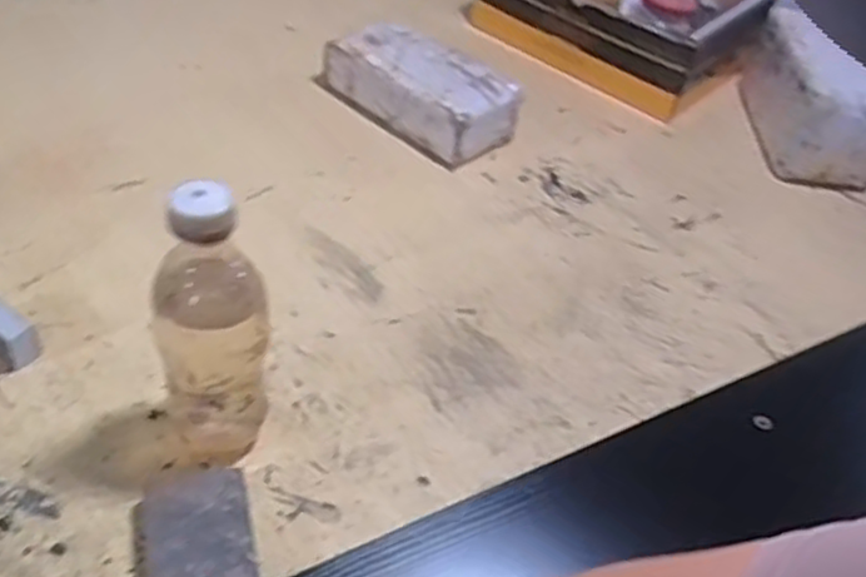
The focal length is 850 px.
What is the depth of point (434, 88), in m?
0.92
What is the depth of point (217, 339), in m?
0.54
